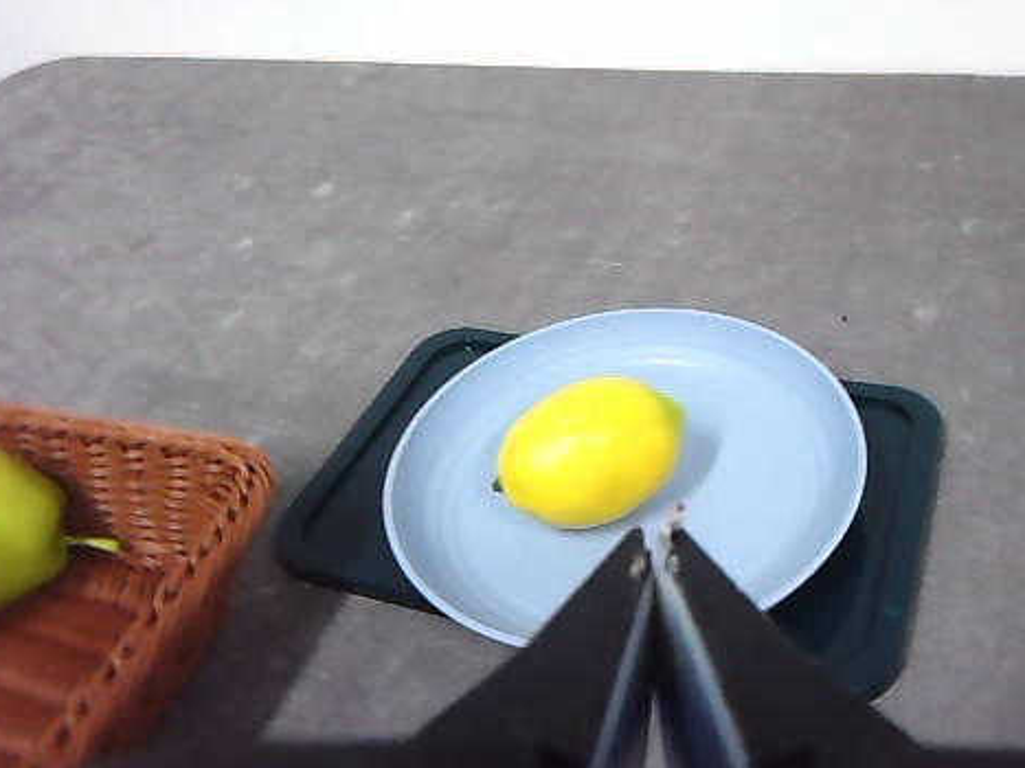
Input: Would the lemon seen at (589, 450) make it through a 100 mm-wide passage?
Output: yes
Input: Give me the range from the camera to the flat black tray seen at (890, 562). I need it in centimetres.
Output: 38.8 cm
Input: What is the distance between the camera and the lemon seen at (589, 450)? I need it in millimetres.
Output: 380 mm
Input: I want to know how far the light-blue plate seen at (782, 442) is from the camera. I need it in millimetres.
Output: 433 mm
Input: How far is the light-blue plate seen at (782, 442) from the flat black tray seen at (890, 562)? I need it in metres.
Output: 0.072 m
